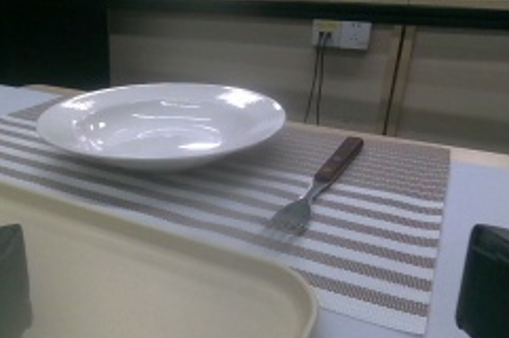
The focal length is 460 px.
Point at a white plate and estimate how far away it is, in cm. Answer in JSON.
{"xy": [170, 125], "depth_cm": 45.1}
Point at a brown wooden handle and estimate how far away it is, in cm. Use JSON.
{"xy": [341, 159], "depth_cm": 37.5}
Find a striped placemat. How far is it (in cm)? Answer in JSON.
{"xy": [362, 254], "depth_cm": 26.6}
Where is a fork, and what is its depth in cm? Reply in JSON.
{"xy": [290, 218], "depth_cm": 30.2}
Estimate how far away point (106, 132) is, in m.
0.429
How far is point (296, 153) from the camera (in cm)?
40.9
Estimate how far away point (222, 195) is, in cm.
33.5
